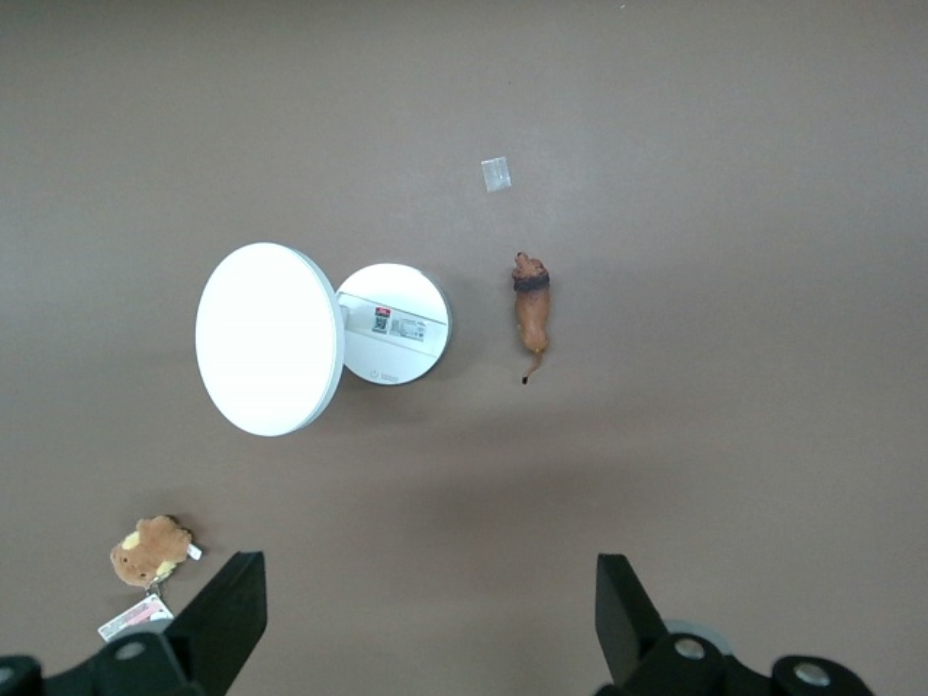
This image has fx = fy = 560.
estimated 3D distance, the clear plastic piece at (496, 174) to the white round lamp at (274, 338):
31 cm.
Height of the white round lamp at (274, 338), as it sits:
26 cm.
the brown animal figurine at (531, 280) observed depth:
49 cm.
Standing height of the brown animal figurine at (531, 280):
7 cm.
